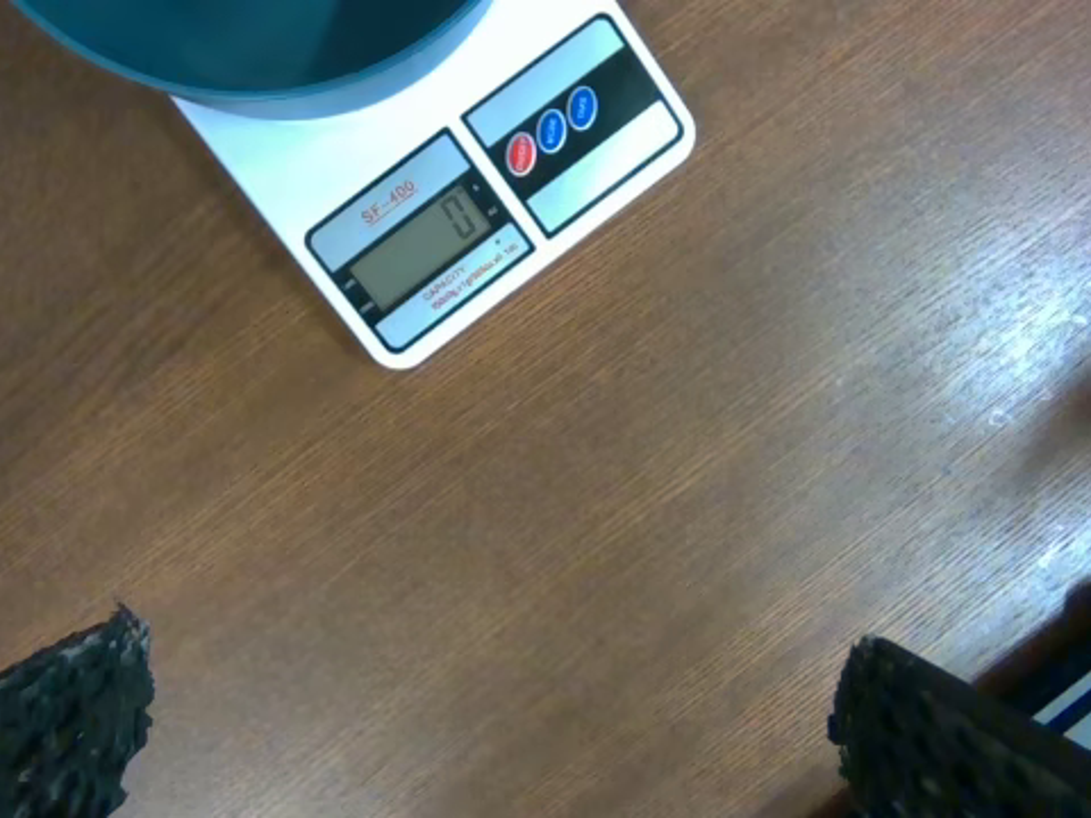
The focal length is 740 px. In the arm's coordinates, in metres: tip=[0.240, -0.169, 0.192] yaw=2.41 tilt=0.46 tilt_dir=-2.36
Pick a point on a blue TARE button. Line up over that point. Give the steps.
Blue TARE button: pixel (583, 98)
Where the gripper would land: (488, 497)
Offset right in the picture ≈ 0.033 m
Offset up in the picture ≈ 0.152 m
Picture right, in the arm's axes = (cos(yaw), sin(yaw)) = (cos(2.41), sin(2.41)) = (-0.744, 0.668)
Picture up, in the arm's axes = (-sin(yaw), cos(yaw)) = (-0.668, -0.744)
Move = offset right × picture right + offset up × picture up = 0.033 × (-0.744, 0.668) + 0.152 × (-0.668, -0.744) = (-0.126, -0.091) m
Target = tip + move = (0.240, -0.169) + (-0.126, -0.091) = (0.114, -0.260) m
Length of the move = √((-0.126)² + (-0.091)²) = 0.155 m
Lined up before moving (within 0.02 m)? 0.155 ≥ 0.02, so no
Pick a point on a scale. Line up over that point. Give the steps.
Scale: pixel (442, 167)
Where the gripper would land: (488, 497)
Offset right in the picture ≈ -0.019 m
Offset up in the picture ≈ 0.125 m
Picture right, in the arm's axes = (cos(yaw), sin(yaw)) = (cos(2.41), sin(2.41)) = (-0.744, 0.668)
Picture up, in the arm's axes = (-sin(yaw), cos(yaw)) = (-0.668, -0.744)
Move = offset right × picture right + offset up × picture up = -0.019 × (-0.744, 0.668) + 0.125 × (-0.668, -0.744) = (-0.069, -0.106) m
Target = tip + move = (0.240, -0.169) + (-0.069, -0.106) = (0.171, -0.275) m
Length of the move = √((-0.069)² + (-0.106)²) = 0.126 m
Lined up before moving (within 0.02 m)? 0.126 ≥ 0.02, so no
